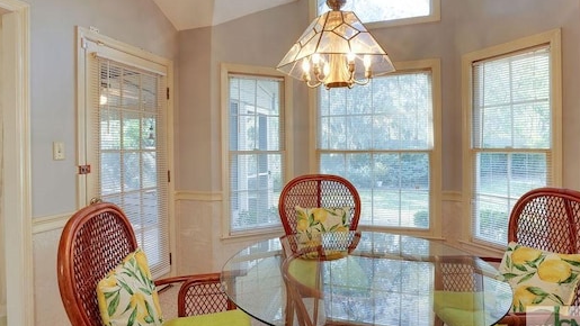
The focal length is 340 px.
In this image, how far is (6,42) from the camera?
1.92 m

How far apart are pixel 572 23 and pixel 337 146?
1.97 meters

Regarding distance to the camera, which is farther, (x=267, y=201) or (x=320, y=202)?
(x=267, y=201)

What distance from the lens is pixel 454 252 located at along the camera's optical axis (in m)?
2.17

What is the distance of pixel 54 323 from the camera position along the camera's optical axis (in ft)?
6.99

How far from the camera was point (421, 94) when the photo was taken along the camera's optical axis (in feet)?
10.3

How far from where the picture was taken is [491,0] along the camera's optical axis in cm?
274

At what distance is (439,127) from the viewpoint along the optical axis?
10.1 feet

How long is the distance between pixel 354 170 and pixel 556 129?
5.25 ft

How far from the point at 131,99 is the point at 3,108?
0.91 metres

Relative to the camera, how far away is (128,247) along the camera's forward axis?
157 cm

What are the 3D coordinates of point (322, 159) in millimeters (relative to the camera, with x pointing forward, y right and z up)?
(3428, 327, 41)

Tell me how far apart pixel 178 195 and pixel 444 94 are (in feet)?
8.64

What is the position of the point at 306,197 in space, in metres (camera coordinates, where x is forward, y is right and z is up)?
(2.58, 0.13, -0.26)

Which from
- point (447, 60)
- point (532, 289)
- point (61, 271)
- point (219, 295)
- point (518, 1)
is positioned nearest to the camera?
point (61, 271)

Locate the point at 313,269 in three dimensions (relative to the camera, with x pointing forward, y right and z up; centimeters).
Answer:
(193, 13, -60)

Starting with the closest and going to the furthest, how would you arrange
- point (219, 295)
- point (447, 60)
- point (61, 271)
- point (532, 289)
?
point (61, 271) < point (532, 289) < point (219, 295) < point (447, 60)

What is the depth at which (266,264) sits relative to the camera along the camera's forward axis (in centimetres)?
202

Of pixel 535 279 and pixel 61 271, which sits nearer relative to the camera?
pixel 61 271

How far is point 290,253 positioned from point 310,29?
1.35 meters

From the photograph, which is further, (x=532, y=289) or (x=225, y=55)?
(x=225, y=55)

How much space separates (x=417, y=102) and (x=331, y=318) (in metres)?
2.32

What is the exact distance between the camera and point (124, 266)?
1347 mm
